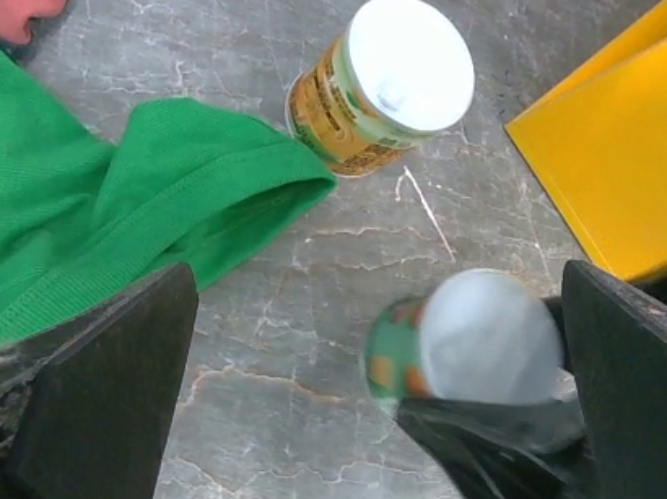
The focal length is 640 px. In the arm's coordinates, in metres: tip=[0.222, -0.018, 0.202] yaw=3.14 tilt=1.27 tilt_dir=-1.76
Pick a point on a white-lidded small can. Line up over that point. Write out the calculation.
White-lidded small can: pixel (392, 82)
Spot straight below the gripper: (176, 350)
Error right in the image ≈ 0.074 m
Error up in the image ≈ 0.126 m
Image right, in the arm's axes = (cos(yaw), sin(yaw)) = (cos(3.14), sin(3.14)) = (-1.000, 0.002)
Image up, in the arm's axes = (-sin(yaw), cos(yaw)) = (-0.002, -1.000)
Move = error right · image right + error up · image up = 0.074 · (-1.000, 0.002) + 0.126 · (-0.002, -1.000) = (-0.074, -0.126) m
Goal = tip + move = (0.222, -0.018) + (-0.074, -0.126) = (0.148, -0.144) m
Length of the move = √((-0.074)² + (-0.126)²) = 0.146 m
Lined up before moving (within 0.02 m)? 0.146 ≥ 0.02, so no
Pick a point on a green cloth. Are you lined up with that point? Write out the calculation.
Green cloth: pixel (5, 220)
Spot straight below the gripper: (176, 350)
Error right in the image ≈ -0.080 m
Error up in the image ≈ 0.045 m
Image right, in the arm's axes = (cos(yaw), sin(yaw)) = (cos(3.14), sin(3.14)) = (-1.000, 0.002)
Image up, in the arm's axes = (-sin(yaw), cos(yaw)) = (-0.002, -1.000)
Move = error right · image right + error up · image up = -0.080 · (-1.000, 0.002) + 0.045 · (-0.002, -1.000) = (0.080, -0.045) m
Goal = tip + move = (0.222, -0.018) + (0.080, -0.045) = (0.302, -0.063) m
Length of the move = √(0.080² + (-0.045)²) = 0.092 m
Lined up (within 0.02 m)? 0.092 ≥ 0.02, so no
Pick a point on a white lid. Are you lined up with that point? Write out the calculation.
White lid: pixel (410, 56)
Spot straight below the gripper: (176, 350)
Error right in the image ≈ 0.084 m
Error up in the image ≈ 0.142 m
Image right, in the arm's axes = (cos(yaw), sin(yaw)) = (cos(3.14), sin(3.14)) = (-1.000, 0.002)
Image up, in the arm's axes = (-sin(yaw), cos(yaw)) = (-0.002, -1.000)
Move = error right · image right + error up · image up = 0.084 · (-1.000, 0.002) + 0.142 · (-0.002, -1.000) = (-0.084, -0.142) m
Goal = tip + move = (0.222, -0.018) + (-0.084, -0.142) = (0.138, -0.160) m
Length of the move = √((-0.084)² + (-0.142)²) = 0.165 m
Lined up (within 0.02 m)? 0.165 ≥ 0.02, so no
